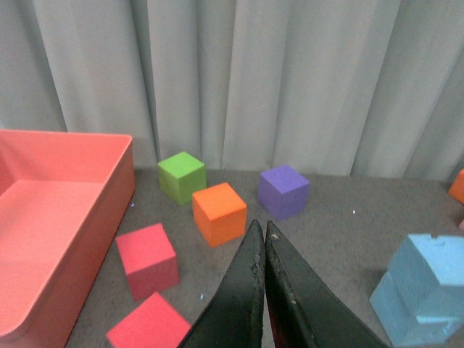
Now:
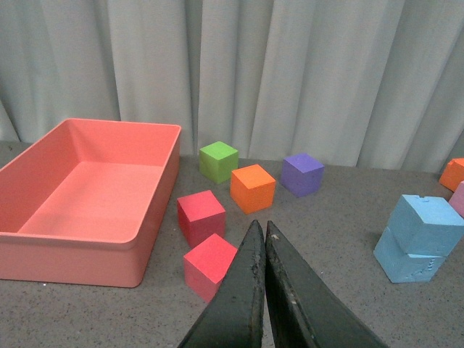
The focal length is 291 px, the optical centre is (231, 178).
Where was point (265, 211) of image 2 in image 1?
[236, 242]
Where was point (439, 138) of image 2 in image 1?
[448, 141]
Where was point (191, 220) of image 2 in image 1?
[128, 272]
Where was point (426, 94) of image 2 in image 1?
[435, 90]
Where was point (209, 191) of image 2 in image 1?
[160, 225]
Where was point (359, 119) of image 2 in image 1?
[353, 122]
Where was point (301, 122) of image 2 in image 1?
[283, 126]
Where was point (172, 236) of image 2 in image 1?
[112, 284]
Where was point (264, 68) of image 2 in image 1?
[232, 61]
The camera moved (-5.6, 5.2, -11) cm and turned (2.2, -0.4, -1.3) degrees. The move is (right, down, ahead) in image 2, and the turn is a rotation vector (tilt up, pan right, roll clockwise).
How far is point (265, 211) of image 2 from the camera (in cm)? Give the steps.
Same point in image 1: (236, 242)
Lens distortion: small
With the camera's turn undone = (236, 242) rotated by (-2.2, 0.4, 1.3) degrees = (236, 254)
Parallax in y = 254 - 211 = 43 px
Pixels from centre = 254 - 178 = 76 px
Depth = (focal length * move down - pixels from centre * move ahead) / parallax = (291 * 5.2 - 76 * (-11)) / 43 = (1513.2 - (-836)) / 43 = 2349.2 / 43 = 54.6 cm
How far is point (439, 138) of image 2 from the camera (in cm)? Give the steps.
Same point in image 1: (448, 141)
Lens distortion: small
With the camera's turn undone = (448, 141) rotated by (-2.2, 0.4, 1.3) degrees = (451, 157)
Parallax in y = 157 - 138 = 19 px
Pixels from centre = 157 - 178 = -21 px
Depth = (focal length * move down - pixels from centre * move ahead) / parallax = (291 * 5.2 - (-21) * (-11)) / 19 = (1513.2 - 231) / 19 = 1282.2 / 19 = 67.5 cm
